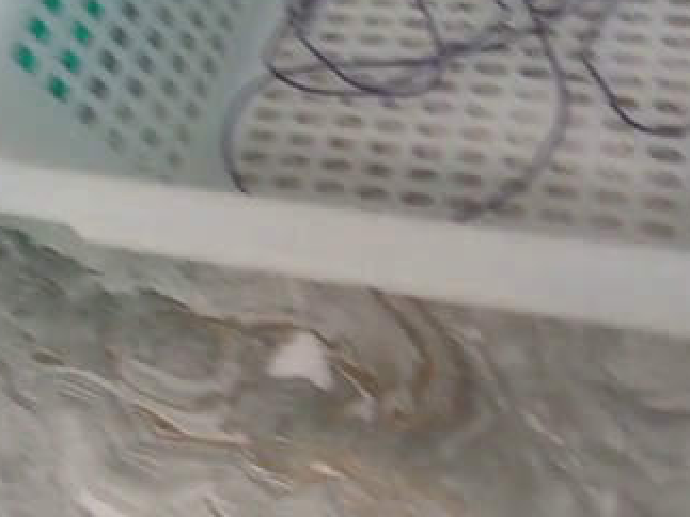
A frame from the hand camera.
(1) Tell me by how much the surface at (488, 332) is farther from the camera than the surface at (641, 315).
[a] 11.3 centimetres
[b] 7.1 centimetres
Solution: a
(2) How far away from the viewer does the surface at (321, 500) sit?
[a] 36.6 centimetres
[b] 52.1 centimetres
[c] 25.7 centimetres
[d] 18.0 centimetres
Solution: c
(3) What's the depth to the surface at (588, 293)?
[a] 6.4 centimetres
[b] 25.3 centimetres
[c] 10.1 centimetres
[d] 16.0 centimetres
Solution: d
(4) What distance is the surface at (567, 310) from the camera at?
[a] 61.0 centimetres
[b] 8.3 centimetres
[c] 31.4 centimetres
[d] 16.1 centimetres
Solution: d
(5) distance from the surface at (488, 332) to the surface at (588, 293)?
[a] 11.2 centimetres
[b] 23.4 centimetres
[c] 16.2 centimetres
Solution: a
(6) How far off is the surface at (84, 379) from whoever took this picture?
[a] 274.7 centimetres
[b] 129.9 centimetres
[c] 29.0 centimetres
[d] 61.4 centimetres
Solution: c
